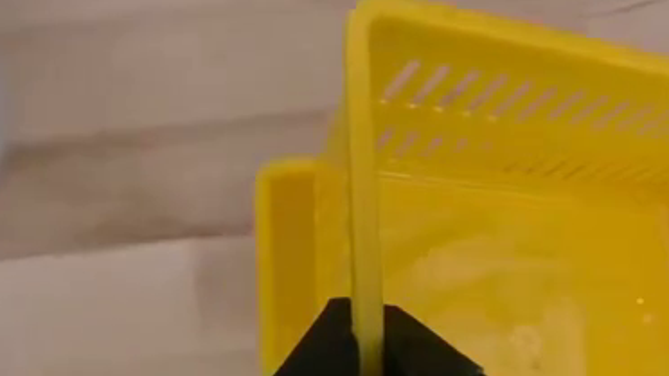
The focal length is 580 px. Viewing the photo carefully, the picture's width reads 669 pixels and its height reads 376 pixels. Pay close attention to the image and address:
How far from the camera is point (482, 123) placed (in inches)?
5.96

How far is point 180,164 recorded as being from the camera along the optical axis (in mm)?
229

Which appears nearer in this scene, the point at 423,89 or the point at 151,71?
the point at 423,89

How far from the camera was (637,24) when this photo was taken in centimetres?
24.6

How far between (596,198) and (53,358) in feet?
0.679

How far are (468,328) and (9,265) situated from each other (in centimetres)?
17.6

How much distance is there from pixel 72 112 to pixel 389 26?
0.158 meters

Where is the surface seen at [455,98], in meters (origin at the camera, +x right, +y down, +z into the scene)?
(0.029, -0.021, 0.142)

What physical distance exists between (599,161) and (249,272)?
13.1cm

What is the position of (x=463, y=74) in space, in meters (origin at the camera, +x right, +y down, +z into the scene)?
(0.029, -0.025, 0.134)

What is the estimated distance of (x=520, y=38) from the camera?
125 millimetres

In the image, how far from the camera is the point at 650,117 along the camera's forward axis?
0.500 ft

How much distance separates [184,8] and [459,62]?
14.1 cm

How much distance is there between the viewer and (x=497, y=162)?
0.168m

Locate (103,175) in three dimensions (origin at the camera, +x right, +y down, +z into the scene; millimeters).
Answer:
(-91, -5, 227)

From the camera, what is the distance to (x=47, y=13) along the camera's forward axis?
0.229m

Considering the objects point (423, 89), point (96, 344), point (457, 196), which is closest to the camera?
point (423, 89)

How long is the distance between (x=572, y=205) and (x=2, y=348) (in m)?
0.216

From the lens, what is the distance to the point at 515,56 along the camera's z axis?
0.129m

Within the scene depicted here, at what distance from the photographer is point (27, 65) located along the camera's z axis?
0.227 metres

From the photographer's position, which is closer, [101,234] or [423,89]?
[423,89]

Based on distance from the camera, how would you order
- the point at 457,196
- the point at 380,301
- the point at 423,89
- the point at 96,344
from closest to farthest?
the point at 380,301 → the point at 423,89 → the point at 457,196 → the point at 96,344
